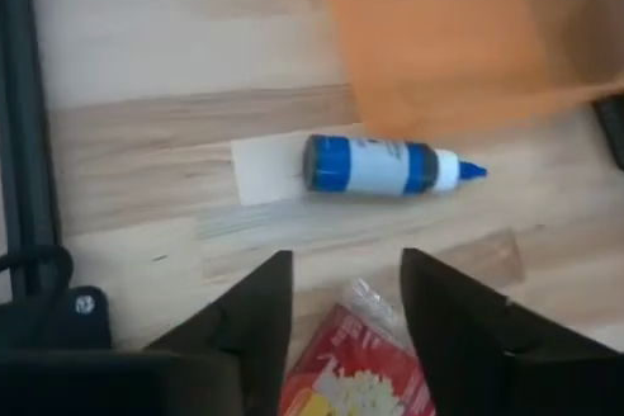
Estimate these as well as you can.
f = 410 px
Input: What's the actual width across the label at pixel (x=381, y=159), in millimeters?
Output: 37
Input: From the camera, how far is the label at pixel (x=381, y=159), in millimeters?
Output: 245
